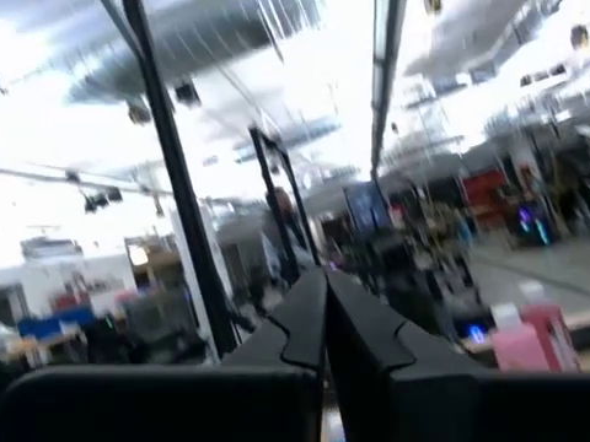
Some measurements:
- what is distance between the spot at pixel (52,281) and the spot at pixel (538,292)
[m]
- Straight line: 4.81 m.
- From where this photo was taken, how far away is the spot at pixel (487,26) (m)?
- 4.08 m from the camera.
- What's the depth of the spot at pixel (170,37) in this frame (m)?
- 2.60 m, roughly.
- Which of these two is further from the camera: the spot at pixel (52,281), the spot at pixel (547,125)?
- The spot at pixel (547,125) is further.
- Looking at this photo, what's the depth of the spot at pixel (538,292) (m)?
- Somewhere near 0.54 m.
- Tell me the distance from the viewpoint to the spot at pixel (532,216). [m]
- That's 5.05 m.
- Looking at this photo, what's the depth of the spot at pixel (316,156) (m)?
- Maybe 5.09 m.
